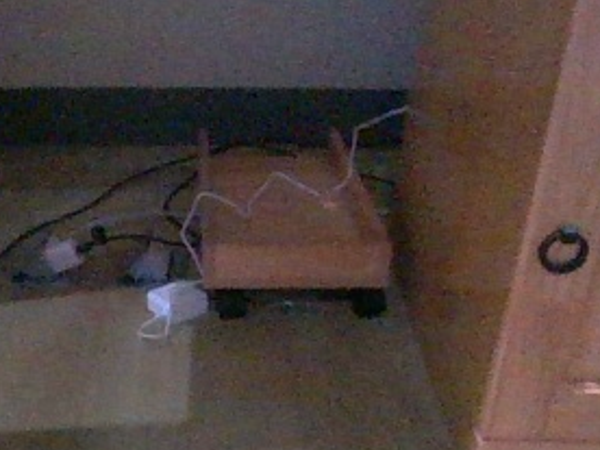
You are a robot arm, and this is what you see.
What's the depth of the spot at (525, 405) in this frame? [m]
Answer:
0.860m
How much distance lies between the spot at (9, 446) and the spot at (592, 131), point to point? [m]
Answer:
0.637m
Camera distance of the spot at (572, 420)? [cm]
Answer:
86.7cm
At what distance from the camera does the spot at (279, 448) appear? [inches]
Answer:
36.1in
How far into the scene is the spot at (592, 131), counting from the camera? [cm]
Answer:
75.0cm
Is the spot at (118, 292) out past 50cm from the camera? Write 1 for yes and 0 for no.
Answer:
1
